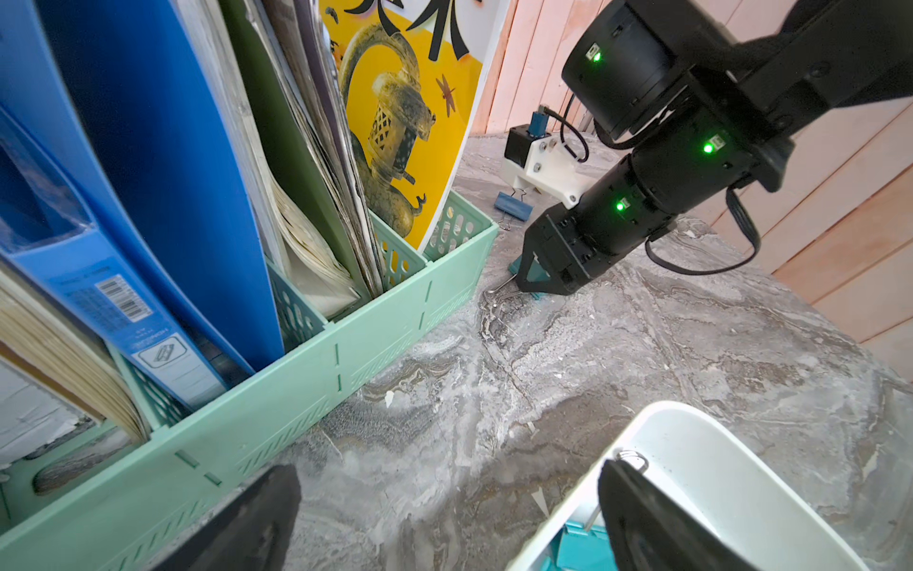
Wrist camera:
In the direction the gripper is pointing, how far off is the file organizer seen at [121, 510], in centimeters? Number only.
1.8

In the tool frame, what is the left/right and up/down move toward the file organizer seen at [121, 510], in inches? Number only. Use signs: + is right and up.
[-5.4, -1.9]

